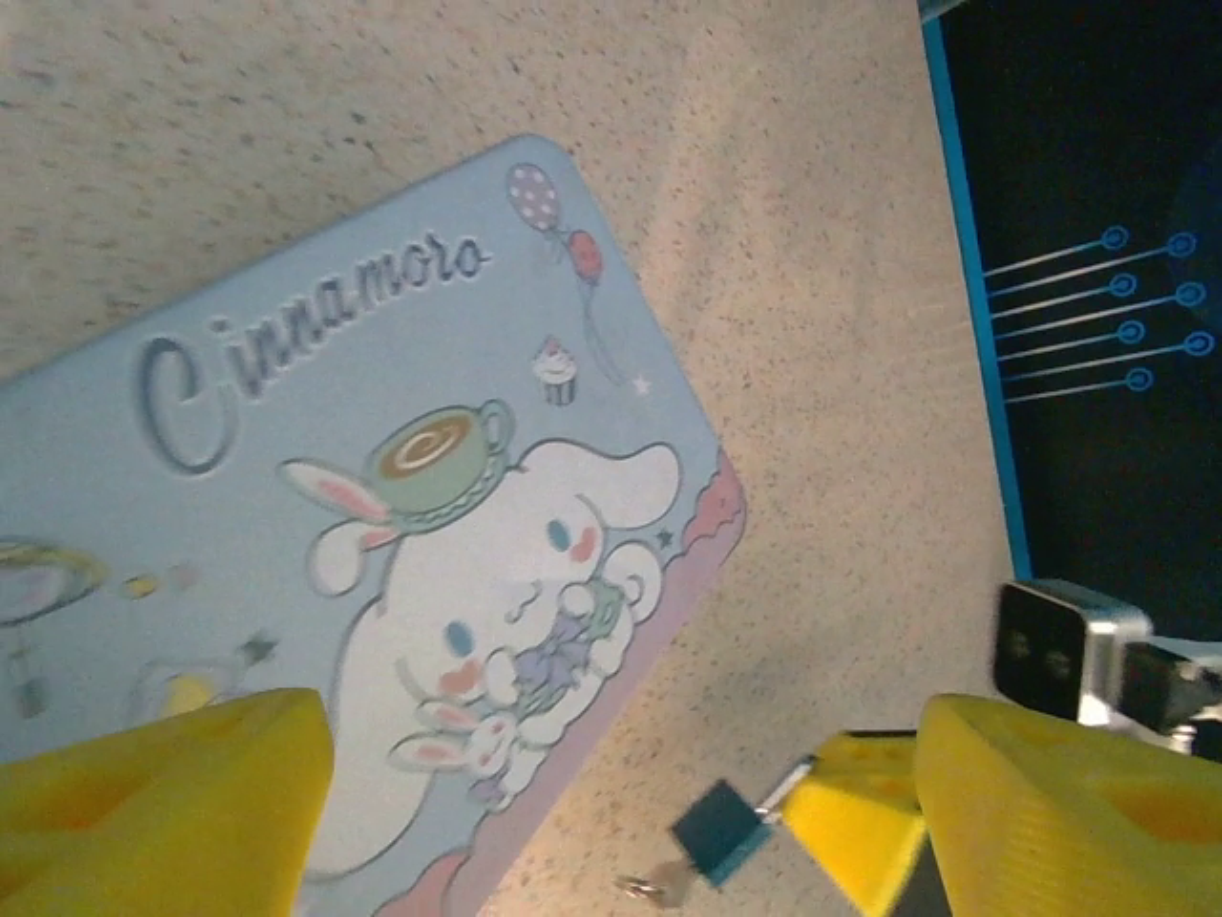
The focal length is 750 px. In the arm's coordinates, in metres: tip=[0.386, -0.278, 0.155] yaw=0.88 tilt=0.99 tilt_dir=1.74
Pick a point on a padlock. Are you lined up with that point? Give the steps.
Padlock: at (716, 830)
Spot straight below the gripper: (371, 691)
Gap right in the image ≈ 0.122 m
Gap up in the image ≈ -0.048 m
Image right, in the arm's axes = (cos(yaw), sin(yaw)) = (cos(0.88), sin(0.88)) = (0.637, 0.771)
Image up, in the arm's axes = (-sin(yaw), cos(yaw)) = (-0.771, 0.637)
Move = gap right * image right + gap up * image up = 0.122 * (0.637, 0.771) + (-0.048) * (-0.771, 0.637) = (0.115, 0.063) m
Target = tip + move = (0.386, -0.278) + (0.115, 0.063) = (0.501, -0.215) m
Distance to move = sqrt(0.115^2 + 0.063^2) = 0.131 m
Lined up (within 0.02 m)? 0.131 >= 0.02, so no
